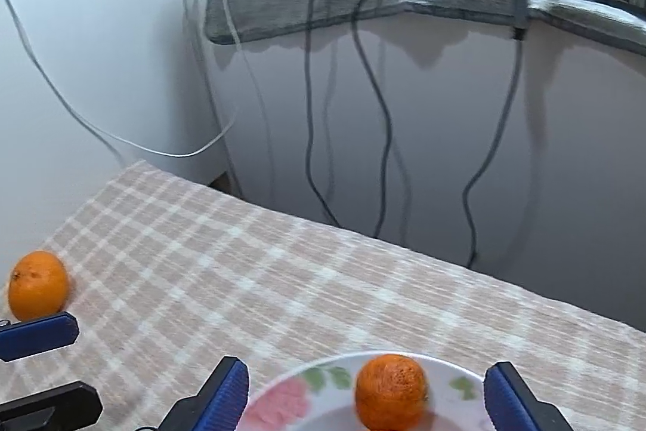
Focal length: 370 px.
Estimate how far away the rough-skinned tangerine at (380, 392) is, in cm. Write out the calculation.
Real size ≈ 3.4 cm
Edges: (354, 392), (428, 393)
Apparent size = √((428 − 354)² + (393 − 392)²) = 74 px
Distance from the camera = focal length × real size / apparent size = 370 × 3.4 / 74 = 17.0 cm
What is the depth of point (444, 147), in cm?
40.1
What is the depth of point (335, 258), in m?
0.287
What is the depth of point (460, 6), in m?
0.269
